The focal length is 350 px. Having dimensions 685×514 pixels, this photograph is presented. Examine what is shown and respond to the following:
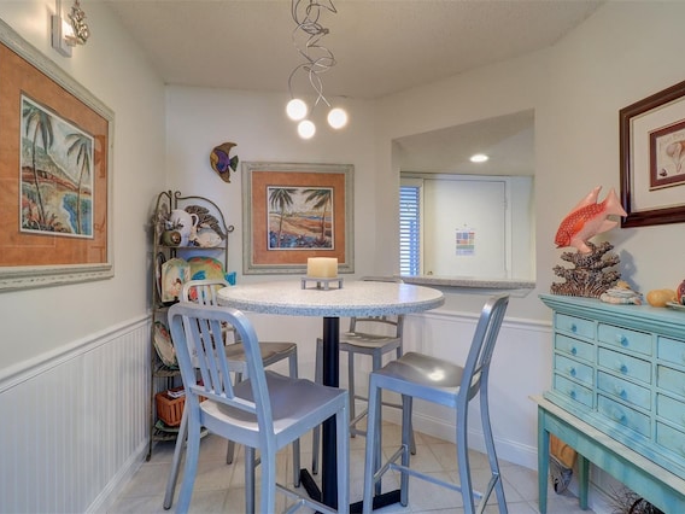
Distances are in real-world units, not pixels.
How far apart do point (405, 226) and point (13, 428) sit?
3360 millimetres

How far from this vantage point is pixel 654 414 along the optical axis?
114 cm

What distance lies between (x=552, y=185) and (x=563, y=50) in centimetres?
74

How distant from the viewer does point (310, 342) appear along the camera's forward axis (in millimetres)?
2697

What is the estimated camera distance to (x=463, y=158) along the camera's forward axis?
3205 mm

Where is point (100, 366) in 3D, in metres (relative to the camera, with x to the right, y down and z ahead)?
(-1.12, 0.51, 1.61)

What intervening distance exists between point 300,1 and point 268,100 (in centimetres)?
106

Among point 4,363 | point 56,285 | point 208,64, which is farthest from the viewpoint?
point 208,64

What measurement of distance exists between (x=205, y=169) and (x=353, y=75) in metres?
1.27

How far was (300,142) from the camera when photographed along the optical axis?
270 centimetres

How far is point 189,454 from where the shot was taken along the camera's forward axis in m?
1.13

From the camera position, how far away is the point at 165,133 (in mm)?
2521

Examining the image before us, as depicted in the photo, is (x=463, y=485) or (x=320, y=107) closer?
(x=463, y=485)

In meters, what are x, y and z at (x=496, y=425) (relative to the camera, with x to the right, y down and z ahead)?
(0.98, 1.07, 2.18)

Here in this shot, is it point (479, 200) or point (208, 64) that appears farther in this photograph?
point (479, 200)

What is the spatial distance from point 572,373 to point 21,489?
6.91 ft

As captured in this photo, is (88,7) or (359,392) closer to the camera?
(88,7)

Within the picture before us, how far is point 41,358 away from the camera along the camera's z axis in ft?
4.04

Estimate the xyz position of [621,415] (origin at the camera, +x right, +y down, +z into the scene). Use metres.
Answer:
(1.03, 0.58, 1.26)

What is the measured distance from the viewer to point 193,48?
2.08m

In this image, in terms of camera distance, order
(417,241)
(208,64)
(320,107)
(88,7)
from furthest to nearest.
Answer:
(417,241) > (320,107) > (208,64) > (88,7)

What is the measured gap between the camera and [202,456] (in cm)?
211

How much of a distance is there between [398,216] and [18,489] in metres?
2.43
